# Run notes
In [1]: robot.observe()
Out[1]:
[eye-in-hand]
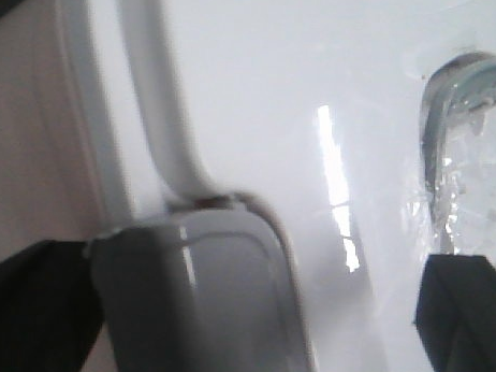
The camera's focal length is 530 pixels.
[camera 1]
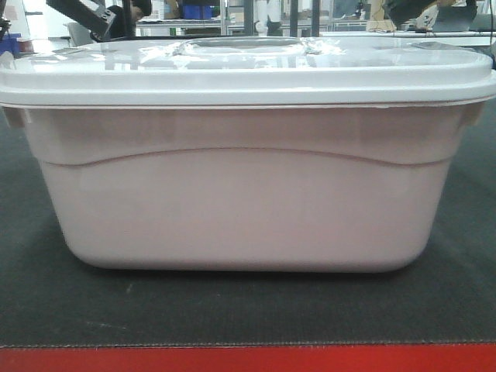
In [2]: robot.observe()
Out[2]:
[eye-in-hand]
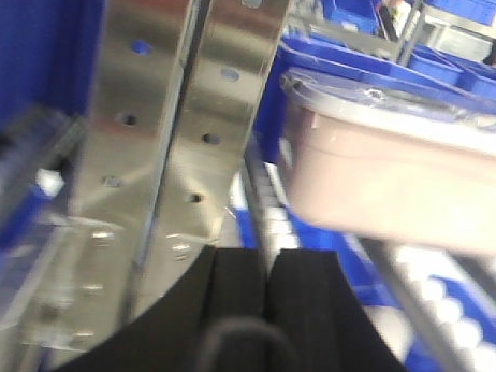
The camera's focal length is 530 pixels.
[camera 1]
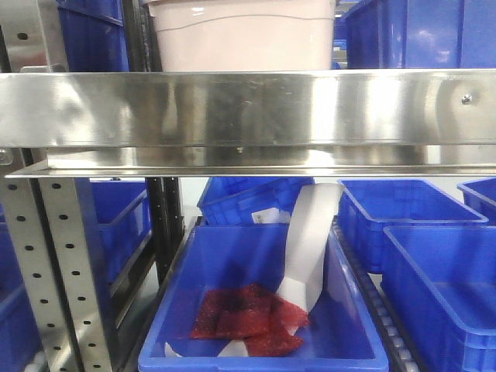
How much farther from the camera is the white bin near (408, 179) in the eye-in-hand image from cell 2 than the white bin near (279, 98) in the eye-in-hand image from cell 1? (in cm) 43.0 cm
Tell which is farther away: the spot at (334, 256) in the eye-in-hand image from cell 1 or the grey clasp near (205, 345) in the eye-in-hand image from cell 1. The spot at (334, 256) in the eye-in-hand image from cell 1
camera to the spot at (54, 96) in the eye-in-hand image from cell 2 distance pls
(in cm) 67.3 cm
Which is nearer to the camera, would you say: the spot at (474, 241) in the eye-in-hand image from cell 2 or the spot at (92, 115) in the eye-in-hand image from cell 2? The spot at (92, 115) in the eye-in-hand image from cell 2
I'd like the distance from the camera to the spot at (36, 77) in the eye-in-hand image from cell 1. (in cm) 11.4 cm
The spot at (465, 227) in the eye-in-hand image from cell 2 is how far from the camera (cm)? 57.9 cm
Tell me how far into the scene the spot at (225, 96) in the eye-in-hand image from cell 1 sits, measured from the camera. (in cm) 10.2 cm
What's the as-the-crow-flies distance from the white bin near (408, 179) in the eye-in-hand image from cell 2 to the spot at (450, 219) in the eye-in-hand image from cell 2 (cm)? 7.4 cm
